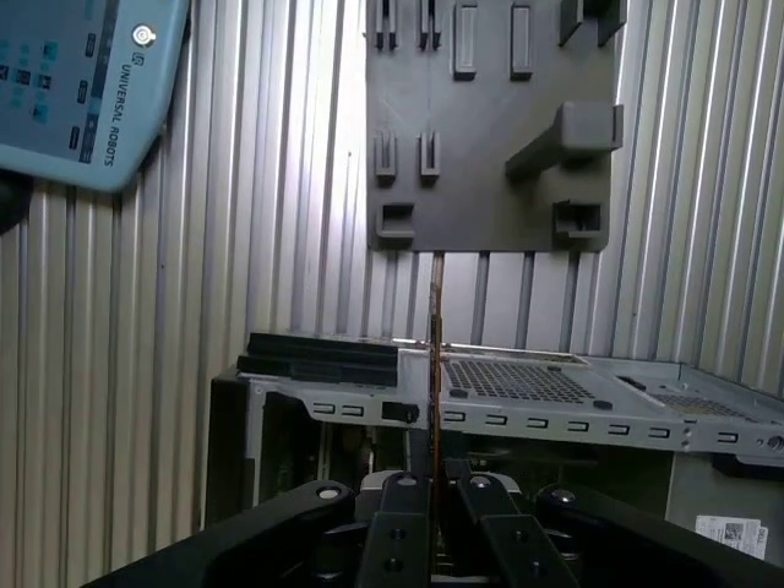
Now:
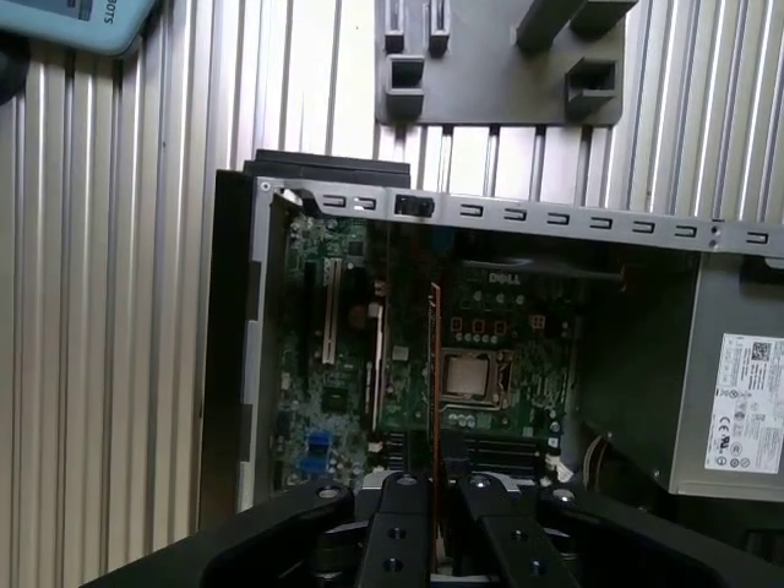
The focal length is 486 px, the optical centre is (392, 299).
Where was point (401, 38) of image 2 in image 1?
[392, 177]
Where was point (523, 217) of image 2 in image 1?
[504, 422]
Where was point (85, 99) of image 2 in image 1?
[85, 224]
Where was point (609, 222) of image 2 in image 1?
[586, 425]
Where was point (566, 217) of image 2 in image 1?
[545, 421]
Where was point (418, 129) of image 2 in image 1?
[410, 254]
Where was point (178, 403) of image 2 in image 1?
[178, 514]
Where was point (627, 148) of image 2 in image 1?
[614, 269]
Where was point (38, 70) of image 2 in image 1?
[41, 199]
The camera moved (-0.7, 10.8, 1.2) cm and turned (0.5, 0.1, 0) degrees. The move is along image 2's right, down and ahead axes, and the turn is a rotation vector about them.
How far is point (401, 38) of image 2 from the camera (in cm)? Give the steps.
In image 1: (392, 177)
Lens distortion: small
Without the rotation = (392, 177) rotated by (-0.5, -0.1, 0) degrees = (391, 181)
Parallax in y = 181 − 38 = 143 px
Pixels from centre = 181 − 299 = -118 px
Depth = (focal length × move down − pixels from centre × move ahead) ÷ parallax = (486 × 10.8 − (-118) × 1.2) ÷ 143 = (5248.8 − (-141.6)) ÷ 143 = 5390.4 ÷ 143 = 37.7 cm
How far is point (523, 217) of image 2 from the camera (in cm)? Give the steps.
In image 1: (504, 422)
Lens distortion: small
Without the rotation = (504, 422) rotated by (-0.5, -0.1, 0) degrees = (503, 426)
Parallax in y = 426 − 217 = 209 px
Pixels from centre = 426 − 299 = 127 px
Depth = (focal length × move down − pixels from centre × move ahead) ÷ parallax = (486 × 10.8 − 127 × 1.2) ÷ 209 = (5248.8 − 152.4) ÷ 209 = 5096.4 ÷ 209 = 24.4 cm
